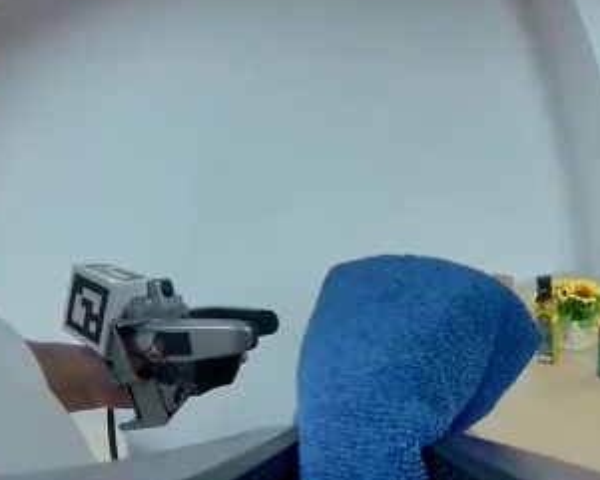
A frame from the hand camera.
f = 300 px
Along the camera's viewing axis, the dark bottle near [545, 319] is 49.2 centimeters out.
Along the camera's viewing axis, the blue cloth near [377, 457] is 7.7 centimeters out.
Along the camera's viewing axis, the point at [260, 200] is 101.3 centimeters out.
Along the camera's viewing axis, the point at [449, 417] is 8.2 centimeters out.
Along the camera's viewing axis, the point at [483, 467] is 6.1 centimeters out.
